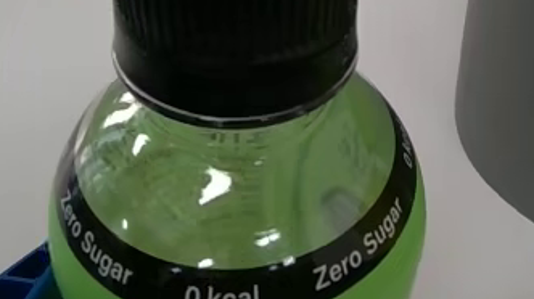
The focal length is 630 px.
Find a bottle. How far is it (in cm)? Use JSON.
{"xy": [238, 248], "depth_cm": 8.1}
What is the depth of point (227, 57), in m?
0.07
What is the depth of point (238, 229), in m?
0.08
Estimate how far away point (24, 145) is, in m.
0.31
